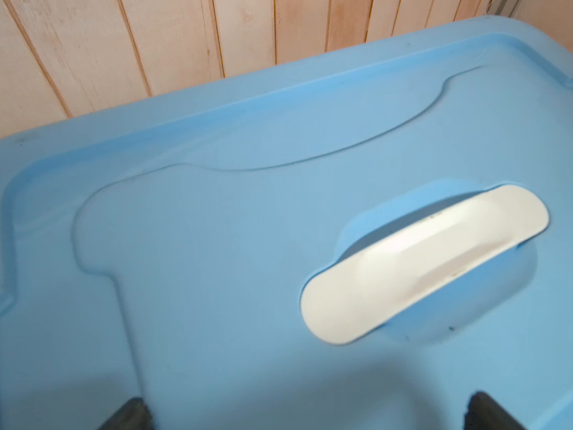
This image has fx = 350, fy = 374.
The lid never gets reached by a sideways scan starting at the image centre if the scan goes which way, left or right? Right.
If the lid and the white handle swapped places, which one would move leftward in the picture, the lid or the white handle? The white handle.
